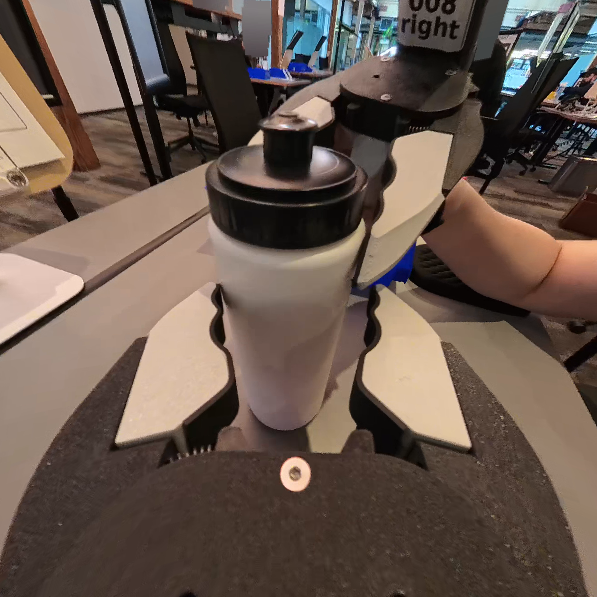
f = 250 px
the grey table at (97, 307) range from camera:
301 mm
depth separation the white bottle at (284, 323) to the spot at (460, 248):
174 mm
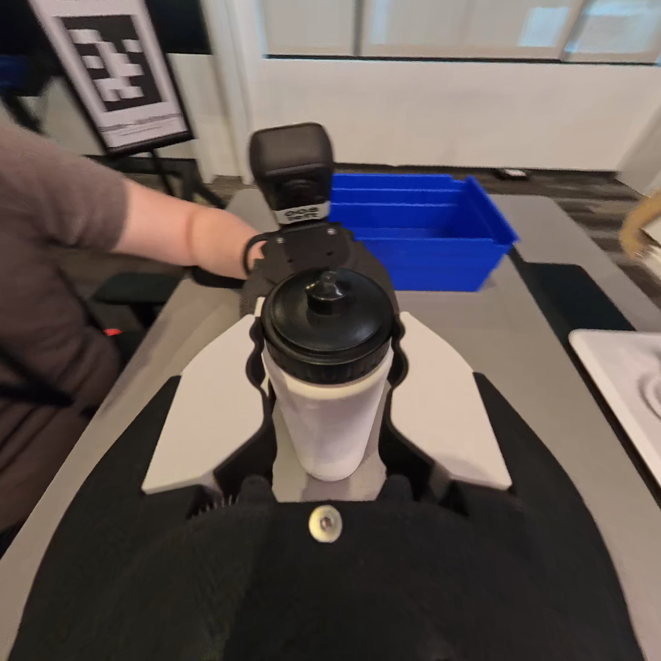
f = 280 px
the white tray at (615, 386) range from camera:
334 mm
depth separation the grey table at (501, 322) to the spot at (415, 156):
2161 mm
